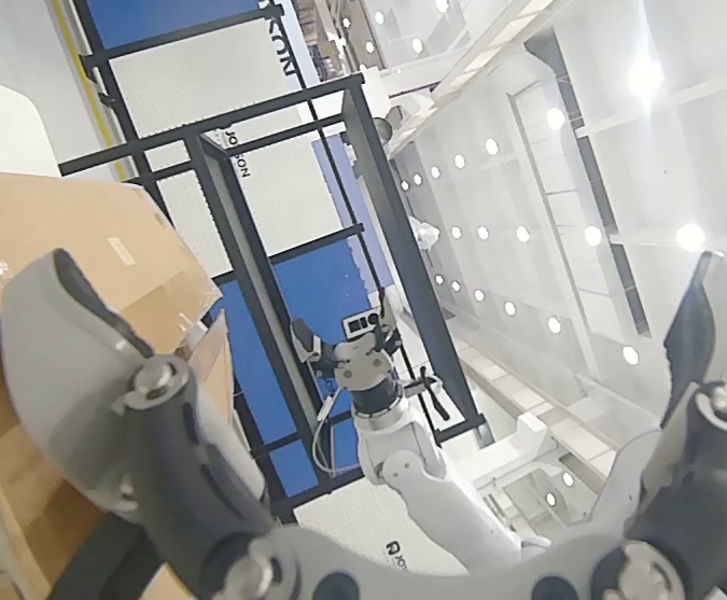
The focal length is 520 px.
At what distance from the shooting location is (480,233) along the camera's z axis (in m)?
6.66

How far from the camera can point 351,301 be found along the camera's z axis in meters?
3.40

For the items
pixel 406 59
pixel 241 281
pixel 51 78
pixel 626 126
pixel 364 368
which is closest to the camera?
pixel 364 368

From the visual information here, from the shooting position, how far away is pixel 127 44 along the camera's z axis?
9.977ft

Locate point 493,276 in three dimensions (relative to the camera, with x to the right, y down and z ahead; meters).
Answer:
(1.729, -0.304, 6.761)

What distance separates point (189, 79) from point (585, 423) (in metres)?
5.37

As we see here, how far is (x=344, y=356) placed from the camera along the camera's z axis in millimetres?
674

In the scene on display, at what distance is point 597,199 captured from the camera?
5.14 meters

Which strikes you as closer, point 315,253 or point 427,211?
point 315,253

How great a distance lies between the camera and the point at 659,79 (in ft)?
13.51

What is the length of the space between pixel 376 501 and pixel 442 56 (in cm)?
464.7

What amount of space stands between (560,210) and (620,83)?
157.9 centimetres

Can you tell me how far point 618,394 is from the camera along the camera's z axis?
5.66 m

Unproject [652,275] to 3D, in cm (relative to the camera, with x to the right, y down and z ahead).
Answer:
(292.9, -22.4, 488.6)

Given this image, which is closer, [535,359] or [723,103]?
[723,103]

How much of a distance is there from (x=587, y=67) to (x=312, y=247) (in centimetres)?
345.9

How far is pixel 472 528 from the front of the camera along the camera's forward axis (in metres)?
0.65

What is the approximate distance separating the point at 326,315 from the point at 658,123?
3532 mm

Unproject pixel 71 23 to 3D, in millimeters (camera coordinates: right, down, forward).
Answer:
(-1670, -1569, 2967)

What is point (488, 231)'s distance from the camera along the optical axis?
257.98 inches

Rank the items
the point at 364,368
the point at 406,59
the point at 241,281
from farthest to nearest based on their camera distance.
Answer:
the point at 406,59
the point at 241,281
the point at 364,368

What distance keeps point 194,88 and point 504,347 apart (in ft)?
16.90

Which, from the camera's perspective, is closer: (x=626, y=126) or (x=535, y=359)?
(x=626, y=126)
